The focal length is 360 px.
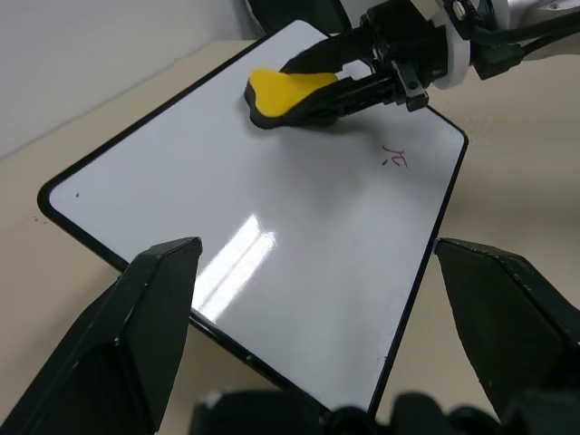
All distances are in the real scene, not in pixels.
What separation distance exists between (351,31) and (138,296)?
0.237 meters

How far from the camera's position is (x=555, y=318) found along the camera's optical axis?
0.203 feet

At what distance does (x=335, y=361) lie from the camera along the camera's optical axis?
0.184 metres

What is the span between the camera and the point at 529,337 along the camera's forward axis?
6.6 cm

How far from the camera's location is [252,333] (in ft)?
0.570

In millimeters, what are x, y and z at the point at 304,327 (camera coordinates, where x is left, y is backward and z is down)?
(-7, -186, 56)

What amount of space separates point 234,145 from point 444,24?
0.141 meters

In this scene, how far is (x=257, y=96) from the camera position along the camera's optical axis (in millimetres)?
235

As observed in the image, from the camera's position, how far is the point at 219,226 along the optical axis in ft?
0.632

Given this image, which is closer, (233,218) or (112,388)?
(112,388)

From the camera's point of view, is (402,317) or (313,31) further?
(313,31)

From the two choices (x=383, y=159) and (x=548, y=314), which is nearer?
(x=548, y=314)

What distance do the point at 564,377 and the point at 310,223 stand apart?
16.3 cm

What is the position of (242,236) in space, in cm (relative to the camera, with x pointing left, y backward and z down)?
(2.6, -19.5, 0.9)

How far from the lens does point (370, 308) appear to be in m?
0.206

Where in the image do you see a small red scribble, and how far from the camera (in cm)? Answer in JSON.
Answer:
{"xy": [396, 159], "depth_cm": 27.8}

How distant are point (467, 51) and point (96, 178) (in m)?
0.213

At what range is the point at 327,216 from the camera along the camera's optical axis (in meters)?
0.225
